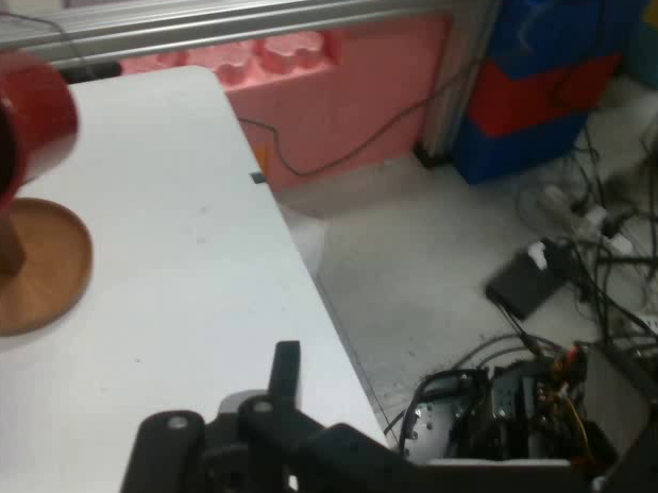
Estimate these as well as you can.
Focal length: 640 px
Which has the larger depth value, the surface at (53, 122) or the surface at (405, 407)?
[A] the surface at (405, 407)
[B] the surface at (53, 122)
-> [A] the surface at (405, 407)
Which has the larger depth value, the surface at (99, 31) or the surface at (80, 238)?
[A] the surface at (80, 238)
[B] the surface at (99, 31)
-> [B] the surface at (99, 31)
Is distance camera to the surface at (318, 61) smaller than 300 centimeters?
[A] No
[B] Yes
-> [B] Yes
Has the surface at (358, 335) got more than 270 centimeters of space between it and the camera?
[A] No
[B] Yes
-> [A] No
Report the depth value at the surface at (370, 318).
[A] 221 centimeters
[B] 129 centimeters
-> [B] 129 centimeters
